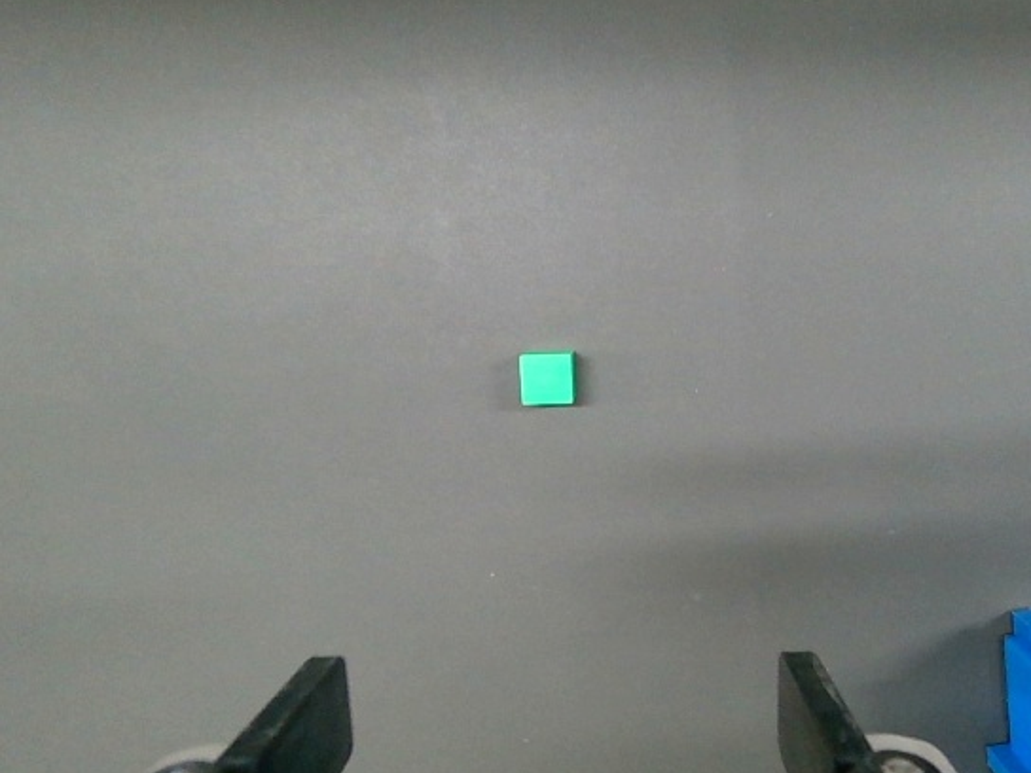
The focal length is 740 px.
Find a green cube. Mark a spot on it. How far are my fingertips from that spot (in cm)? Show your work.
Where the fingertips would meet: at (566, 702), depth ≈ 16.4 cm
Green cube: at (544, 370), depth ≈ 51.1 cm
Ahead = object depth − fingertip depth = 51.1 − 16.4 = 34.7 cm
Right of the fingertips ≈ -3.6 cm
Down from the fingertips ≈ -10.0 cm
Straight-line distance = √(ahead² + right² + down²) = √(34.7² + (-3.6)² + (-10.0)²) = 36.3 cm
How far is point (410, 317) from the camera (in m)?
0.54
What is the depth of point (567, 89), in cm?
50.9
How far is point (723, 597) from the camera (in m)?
0.57
